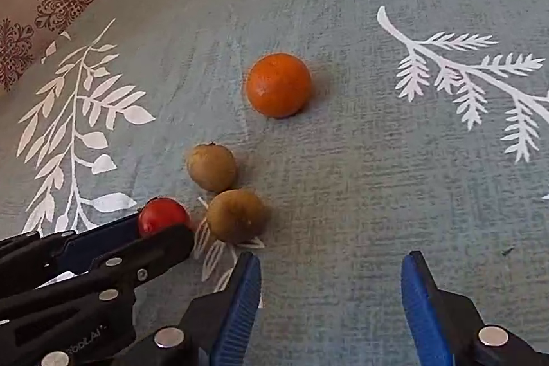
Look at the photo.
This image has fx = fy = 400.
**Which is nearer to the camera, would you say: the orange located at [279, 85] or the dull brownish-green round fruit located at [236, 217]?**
the dull brownish-green round fruit

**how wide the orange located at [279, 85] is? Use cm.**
3.9 centimeters

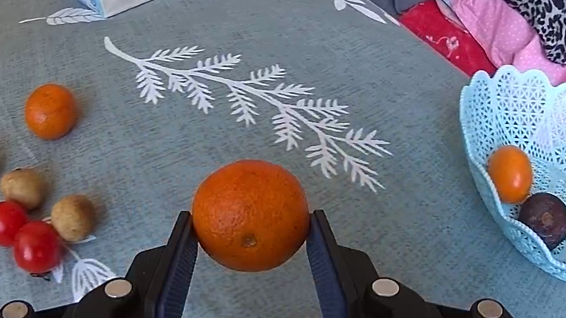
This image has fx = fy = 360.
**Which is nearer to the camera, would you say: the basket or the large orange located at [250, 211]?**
the large orange

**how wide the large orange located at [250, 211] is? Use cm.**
3.7 centimeters

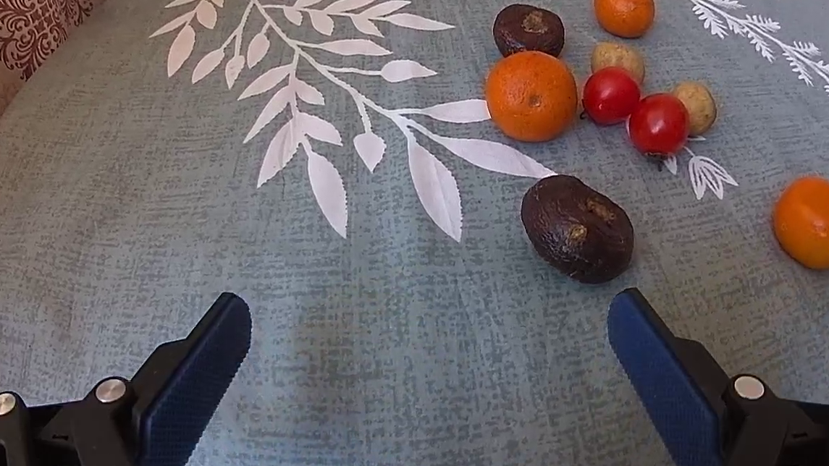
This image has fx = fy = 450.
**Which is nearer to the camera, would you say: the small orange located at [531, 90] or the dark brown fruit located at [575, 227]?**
the dark brown fruit

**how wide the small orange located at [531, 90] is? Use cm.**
3.9 centimeters

